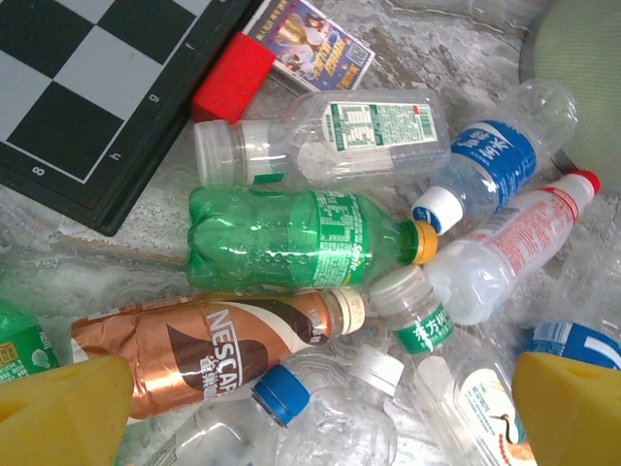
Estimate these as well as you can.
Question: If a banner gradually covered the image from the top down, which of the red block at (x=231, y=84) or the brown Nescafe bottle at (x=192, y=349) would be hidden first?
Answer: the red block

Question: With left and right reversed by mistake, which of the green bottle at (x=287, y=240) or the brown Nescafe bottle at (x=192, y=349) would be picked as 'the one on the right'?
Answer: the brown Nescafe bottle

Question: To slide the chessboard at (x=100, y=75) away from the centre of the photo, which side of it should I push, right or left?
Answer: right

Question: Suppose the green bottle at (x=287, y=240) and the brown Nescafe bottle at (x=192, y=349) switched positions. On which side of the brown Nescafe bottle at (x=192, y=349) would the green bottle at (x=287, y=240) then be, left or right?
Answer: left

